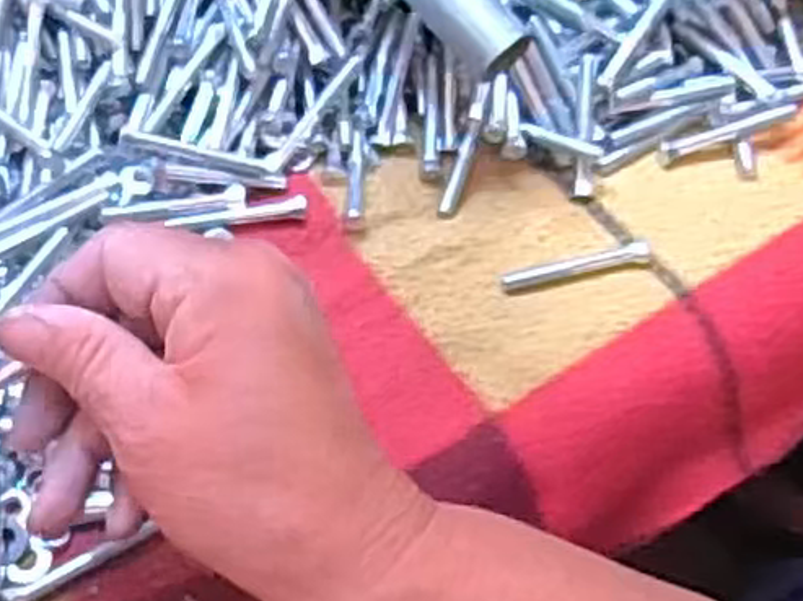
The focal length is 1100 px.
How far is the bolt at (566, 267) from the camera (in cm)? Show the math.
Edges: (499, 284), (652, 251)
True size ≈ 6.1 cm
Size in pixels = √((652 − 499)² + (284 − 251)²) = 157 px
Distance = focal length × true size ÷ size in pixels = 1100 × 6.1 ÷ 157 = 42.7 cm
